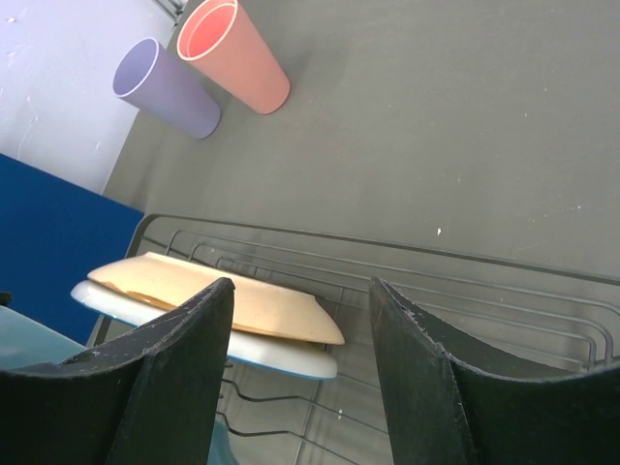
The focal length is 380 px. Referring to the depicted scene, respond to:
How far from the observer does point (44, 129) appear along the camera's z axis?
645 mm

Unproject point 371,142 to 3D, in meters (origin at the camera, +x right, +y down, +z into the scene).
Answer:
(0.067, -0.101, 0.412)

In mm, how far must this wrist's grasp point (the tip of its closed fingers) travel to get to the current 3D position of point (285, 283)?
263

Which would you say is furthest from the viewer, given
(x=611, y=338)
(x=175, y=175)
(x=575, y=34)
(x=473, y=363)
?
(x=175, y=175)

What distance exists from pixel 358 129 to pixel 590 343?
0.291 metres

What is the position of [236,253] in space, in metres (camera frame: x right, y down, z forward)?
(-0.088, 0.021, 0.460)

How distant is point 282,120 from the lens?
0.492m

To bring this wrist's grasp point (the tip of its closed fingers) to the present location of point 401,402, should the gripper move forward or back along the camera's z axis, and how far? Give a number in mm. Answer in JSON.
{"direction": "back", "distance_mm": 50}

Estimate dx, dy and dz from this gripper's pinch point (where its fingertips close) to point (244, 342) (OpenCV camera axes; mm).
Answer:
(-33, 41, 67)

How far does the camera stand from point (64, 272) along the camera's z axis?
0.500 meters

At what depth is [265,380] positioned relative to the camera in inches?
15.15

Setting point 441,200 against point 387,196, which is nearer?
point 441,200

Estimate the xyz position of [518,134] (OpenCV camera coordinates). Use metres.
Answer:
(0.186, -0.090, 0.335)

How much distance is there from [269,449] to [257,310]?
7.92 inches

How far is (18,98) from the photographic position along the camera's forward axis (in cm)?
61.0

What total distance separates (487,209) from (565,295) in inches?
3.56

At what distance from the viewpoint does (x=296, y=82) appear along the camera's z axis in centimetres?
50.1

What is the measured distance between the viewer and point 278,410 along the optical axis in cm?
36.7

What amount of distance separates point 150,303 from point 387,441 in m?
0.224

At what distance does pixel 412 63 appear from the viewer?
0.418 meters

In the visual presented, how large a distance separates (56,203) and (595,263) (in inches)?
22.62

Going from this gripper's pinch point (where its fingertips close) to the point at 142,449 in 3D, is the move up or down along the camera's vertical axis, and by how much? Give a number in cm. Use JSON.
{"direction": "down", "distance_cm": 2.0}

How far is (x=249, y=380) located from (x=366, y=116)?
313mm

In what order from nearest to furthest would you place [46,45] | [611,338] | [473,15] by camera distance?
[611,338] → [473,15] → [46,45]

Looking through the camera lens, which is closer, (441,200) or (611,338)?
(611,338)

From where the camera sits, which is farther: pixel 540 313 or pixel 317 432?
pixel 317 432

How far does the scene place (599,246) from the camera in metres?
0.279
